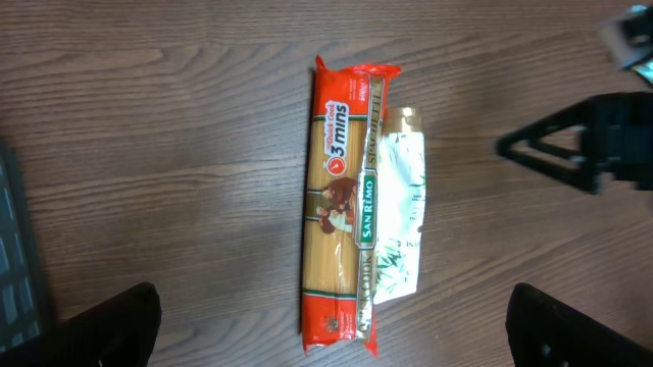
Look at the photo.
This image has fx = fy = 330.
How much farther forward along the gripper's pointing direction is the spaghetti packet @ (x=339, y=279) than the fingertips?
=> 188 millimetres
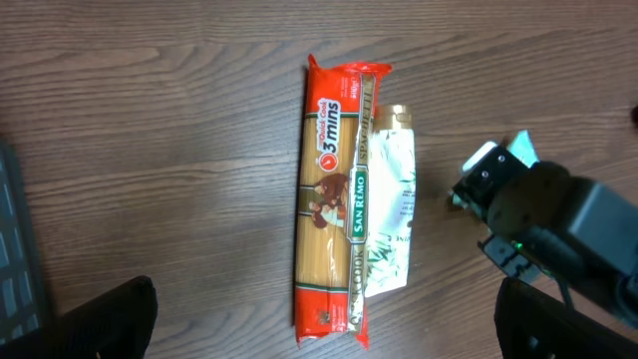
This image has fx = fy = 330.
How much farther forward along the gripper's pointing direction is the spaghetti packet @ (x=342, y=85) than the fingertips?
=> 273 millimetres
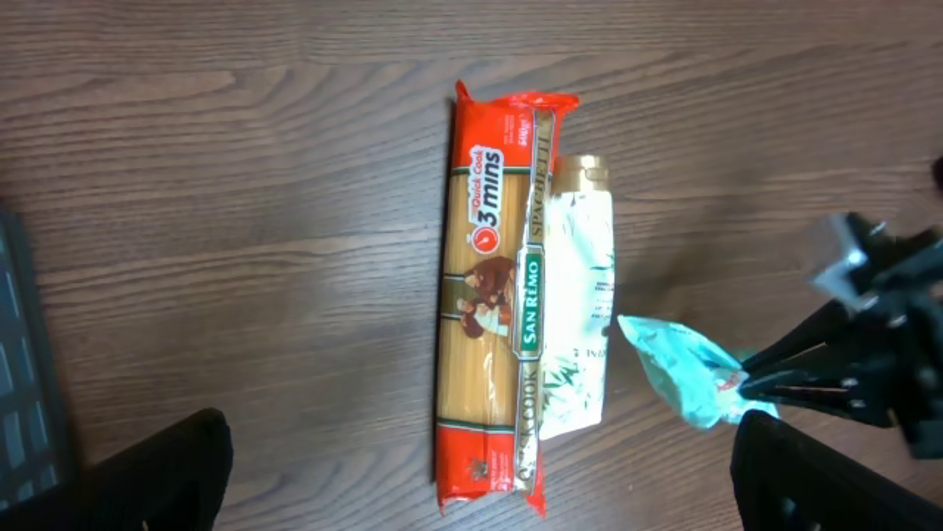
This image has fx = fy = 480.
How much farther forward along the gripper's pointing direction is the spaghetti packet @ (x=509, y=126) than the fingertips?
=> 273 millimetres
